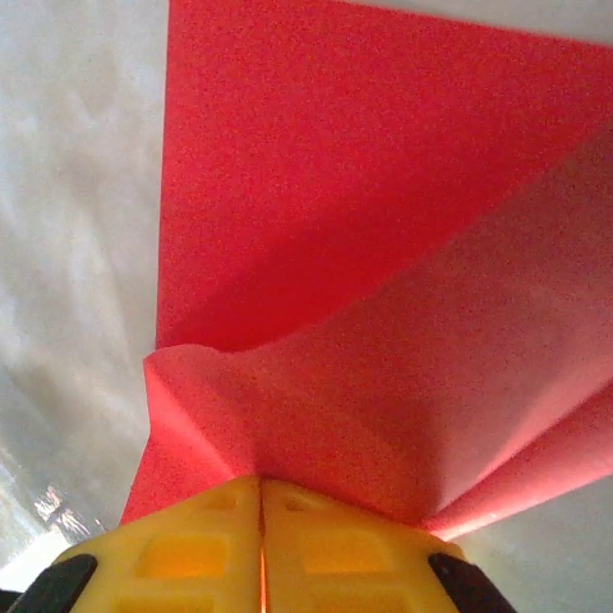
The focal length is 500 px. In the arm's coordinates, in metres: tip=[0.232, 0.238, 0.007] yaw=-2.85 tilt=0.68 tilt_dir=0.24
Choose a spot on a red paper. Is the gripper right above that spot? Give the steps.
Red paper: pixel (367, 230)
Going straight down, the gripper lands at: (267, 501)
Gap right in the picture ≈ 0.016 m
Gap up in the picture ≈ 0.055 m
Picture right, in the arm's axes = (cos(yaw), sin(yaw)) = (cos(-2.85), sin(-2.85)) = (-0.958, -0.287)
Picture up, in the arm's axes = (-sin(yaw), cos(yaw)) = (0.287, -0.958)
Move = gap right * picture right + gap up * picture up = 0.016 * (-0.958, -0.287) + 0.055 * (0.287, -0.958) = (0.000, -0.057) m
Goal = tip + move = (0.232, 0.238) + (0.000, -0.057) = (0.232, 0.181) m
Length of the move = sqrt(0.000^2 + (-0.057)^2) = 0.057 m
Lined up (within 0.02 m)? 0.057 >= 0.02, so no
